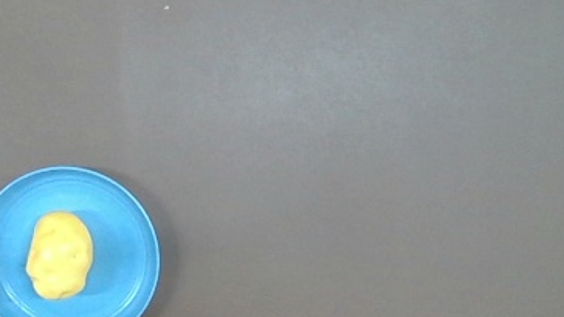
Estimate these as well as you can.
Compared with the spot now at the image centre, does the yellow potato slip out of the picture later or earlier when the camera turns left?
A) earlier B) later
B
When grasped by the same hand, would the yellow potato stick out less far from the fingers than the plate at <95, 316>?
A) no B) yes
B
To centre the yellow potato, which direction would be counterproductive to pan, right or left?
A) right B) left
A
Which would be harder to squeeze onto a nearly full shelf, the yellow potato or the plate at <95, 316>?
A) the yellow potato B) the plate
B
